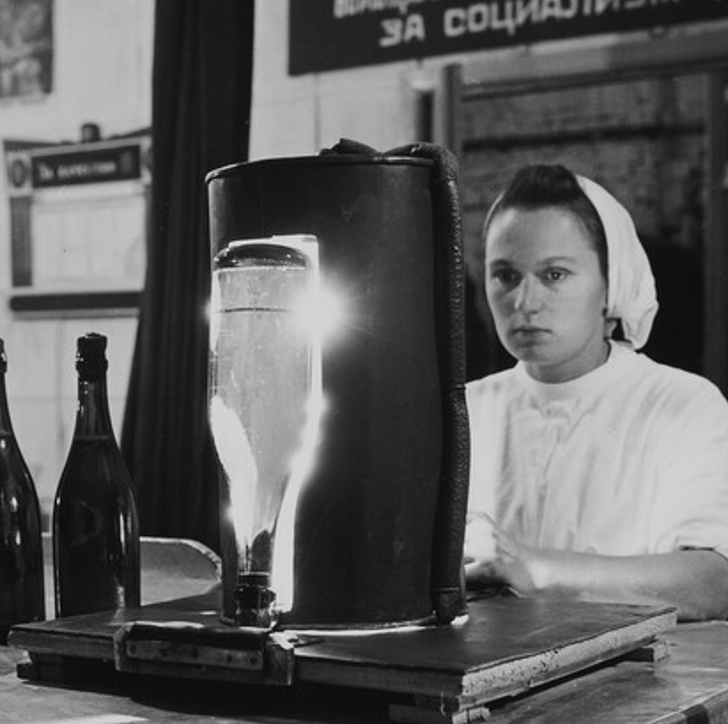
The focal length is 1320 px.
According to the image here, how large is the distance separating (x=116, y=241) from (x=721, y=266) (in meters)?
2.08

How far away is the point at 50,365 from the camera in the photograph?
15.8ft

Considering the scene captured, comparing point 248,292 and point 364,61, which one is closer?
point 248,292

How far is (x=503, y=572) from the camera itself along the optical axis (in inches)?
56.6

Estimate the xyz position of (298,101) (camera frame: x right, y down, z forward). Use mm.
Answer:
(-218, -861, 4399)

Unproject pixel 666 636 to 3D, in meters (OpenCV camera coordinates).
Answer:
(0.29, 0.26, 1.27)

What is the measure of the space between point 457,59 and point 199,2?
4.71 feet

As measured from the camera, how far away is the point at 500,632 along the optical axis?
953 mm

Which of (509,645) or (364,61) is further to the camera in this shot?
(364,61)

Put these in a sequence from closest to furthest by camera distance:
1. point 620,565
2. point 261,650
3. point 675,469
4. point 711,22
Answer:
point 261,650 → point 620,565 → point 675,469 → point 711,22

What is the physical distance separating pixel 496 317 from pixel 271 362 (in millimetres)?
1365

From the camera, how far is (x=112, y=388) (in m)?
4.66

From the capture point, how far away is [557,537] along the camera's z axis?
7.11ft

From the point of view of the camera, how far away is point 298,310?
930 millimetres

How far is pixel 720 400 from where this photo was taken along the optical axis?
2.10 metres

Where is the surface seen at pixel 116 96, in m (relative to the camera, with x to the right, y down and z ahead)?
(-0.88, -0.95, 4.71)

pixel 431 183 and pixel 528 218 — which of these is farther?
pixel 528 218

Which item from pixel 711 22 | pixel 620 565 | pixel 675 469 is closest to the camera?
pixel 620 565

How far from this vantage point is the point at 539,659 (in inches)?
35.1

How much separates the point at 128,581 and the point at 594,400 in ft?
3.65

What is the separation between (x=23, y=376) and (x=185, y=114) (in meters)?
2.30

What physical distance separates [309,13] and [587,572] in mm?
3154

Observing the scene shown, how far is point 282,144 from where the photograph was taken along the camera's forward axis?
441 cm
